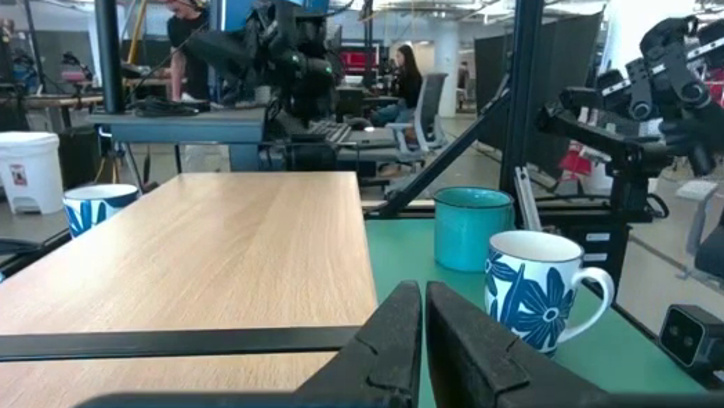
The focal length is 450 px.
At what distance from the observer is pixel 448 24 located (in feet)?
13.929

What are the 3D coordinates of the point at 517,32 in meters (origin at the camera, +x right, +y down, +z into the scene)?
(0.245, -0.269, 0.701)

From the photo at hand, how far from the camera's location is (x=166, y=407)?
35 mm

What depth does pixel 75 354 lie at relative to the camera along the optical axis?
17.5 cm

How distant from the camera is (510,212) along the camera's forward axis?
60.4 centimetres

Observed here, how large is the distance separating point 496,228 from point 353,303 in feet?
1.386

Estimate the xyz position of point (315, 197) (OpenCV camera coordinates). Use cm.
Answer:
(-4.1, -0.6, 40.5)

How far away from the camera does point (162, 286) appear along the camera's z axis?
0.767 feet

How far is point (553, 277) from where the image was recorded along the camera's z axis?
36.4cm

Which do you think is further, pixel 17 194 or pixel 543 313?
pixel 17 194

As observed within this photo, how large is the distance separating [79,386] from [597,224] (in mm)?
762

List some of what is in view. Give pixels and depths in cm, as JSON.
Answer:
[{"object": "flowered mug", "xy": [538, 289], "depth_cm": 36.9}]

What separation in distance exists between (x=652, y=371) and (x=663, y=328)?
0.049m

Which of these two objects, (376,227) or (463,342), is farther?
(376,227)

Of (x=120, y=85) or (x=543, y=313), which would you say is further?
(x=120, y=85)

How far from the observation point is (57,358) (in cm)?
17.2

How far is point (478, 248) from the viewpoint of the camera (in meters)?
0.589

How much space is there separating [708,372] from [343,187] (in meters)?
0.368
